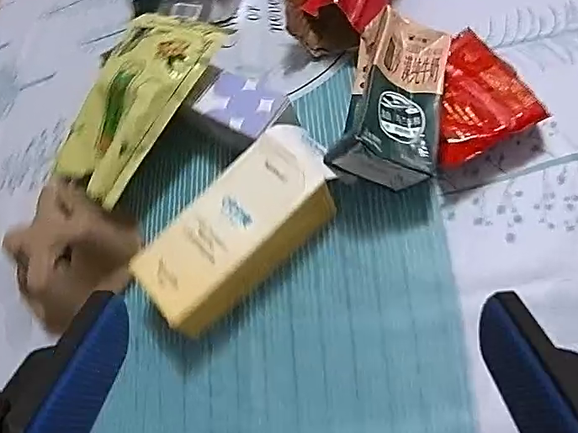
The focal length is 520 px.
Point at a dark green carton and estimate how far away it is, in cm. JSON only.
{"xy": [400, 104], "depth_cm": 28.9}
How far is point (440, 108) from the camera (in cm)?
29.0
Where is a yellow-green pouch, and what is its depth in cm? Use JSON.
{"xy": [134, 100], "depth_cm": 32.3}
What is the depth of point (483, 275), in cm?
26.4
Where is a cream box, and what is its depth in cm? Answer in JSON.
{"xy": [238, 226], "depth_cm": 27.1}
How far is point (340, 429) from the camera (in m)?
0.24
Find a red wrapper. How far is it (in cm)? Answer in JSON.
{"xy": [487, 100], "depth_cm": 30.0}
